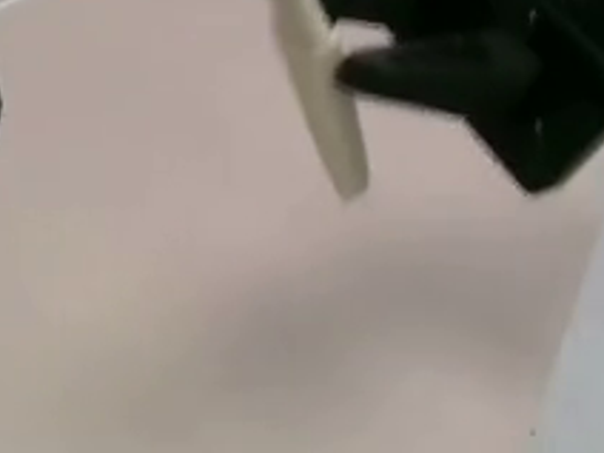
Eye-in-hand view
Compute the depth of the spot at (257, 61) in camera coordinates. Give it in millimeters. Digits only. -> 953
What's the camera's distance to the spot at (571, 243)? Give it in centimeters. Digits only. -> 80.1
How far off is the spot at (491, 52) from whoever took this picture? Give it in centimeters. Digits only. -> 32.5
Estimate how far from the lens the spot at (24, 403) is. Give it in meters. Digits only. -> 0.549
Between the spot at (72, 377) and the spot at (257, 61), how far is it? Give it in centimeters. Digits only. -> 47.1
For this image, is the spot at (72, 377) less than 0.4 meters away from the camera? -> No.
